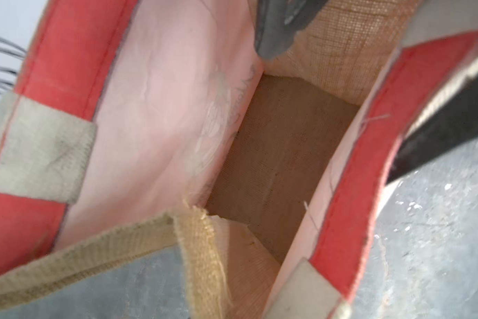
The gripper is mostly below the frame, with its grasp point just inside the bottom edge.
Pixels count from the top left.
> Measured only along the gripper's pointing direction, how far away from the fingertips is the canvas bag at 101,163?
approx. 2 in
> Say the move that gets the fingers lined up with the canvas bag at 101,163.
left by 4 in, up by 1 in
